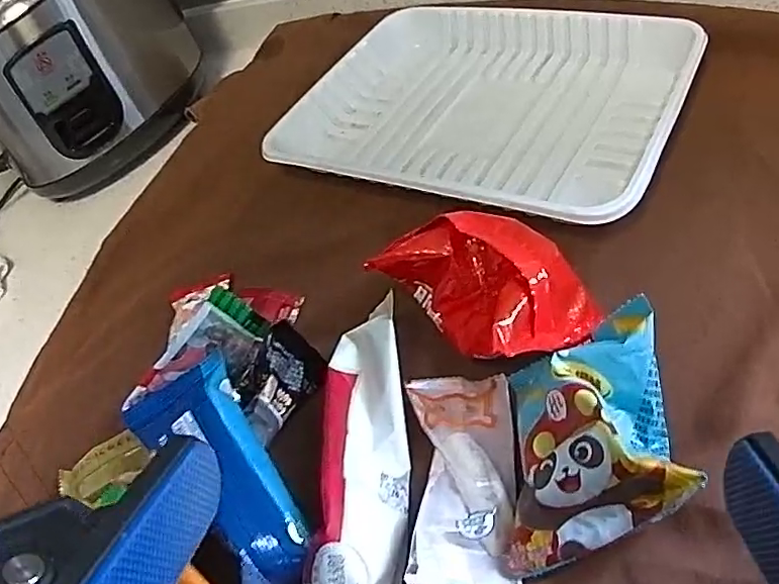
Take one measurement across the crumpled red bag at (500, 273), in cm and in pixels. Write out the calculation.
True span ≈ 6.4 cm
Endpoints: (444, 336), (538, 232)
Span in the image = √((538 - 444)² + (336 - 232)²) = 140 px
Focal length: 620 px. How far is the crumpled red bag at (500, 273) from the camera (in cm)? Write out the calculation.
Distance from the camera = focal length × true span / span in the image = 620 × 6.4 / 140 = 28.3 cm
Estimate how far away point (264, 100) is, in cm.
50.4
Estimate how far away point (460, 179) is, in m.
0.383
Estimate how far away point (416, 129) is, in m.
0.432
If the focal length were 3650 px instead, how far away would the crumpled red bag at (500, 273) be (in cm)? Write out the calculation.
Distance from the camera = focal length × true span / span in the image = 3650 × 6.4 / 140 = 166.9 cm
